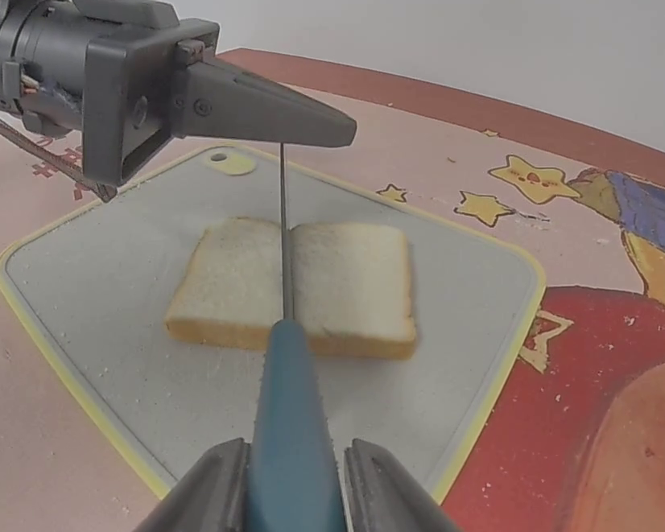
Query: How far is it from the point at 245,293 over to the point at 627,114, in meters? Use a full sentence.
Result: The estimated distance from the point at 627,114 to the point at 245,293 is 0.402 m.
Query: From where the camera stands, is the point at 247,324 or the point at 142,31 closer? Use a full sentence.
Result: Of the point at 142,31 and the point at 247,324, the one nearer the lens is the point at 142,31.
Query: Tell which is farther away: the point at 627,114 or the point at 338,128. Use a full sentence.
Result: When the point at 627,114 and the point at 338,128 are compared by camera distance, the farther is the point at 627,114.
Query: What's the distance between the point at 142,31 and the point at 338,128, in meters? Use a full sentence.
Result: The real-world distance between the point at 142,31 and the point at 338,128 is approximately 0.084 m.
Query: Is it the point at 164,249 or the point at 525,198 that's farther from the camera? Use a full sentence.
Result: Looking at the point at 164,249 and the point at 525,198, the one further back is the point at 525,198.
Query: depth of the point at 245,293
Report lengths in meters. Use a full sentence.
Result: In camera coordinates, the point at 245,293 has a depth of 0.178 m.
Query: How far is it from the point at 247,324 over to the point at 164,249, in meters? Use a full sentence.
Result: The point at 164,249 lies at a distance from the point at 247,324 of about 0.085 m.
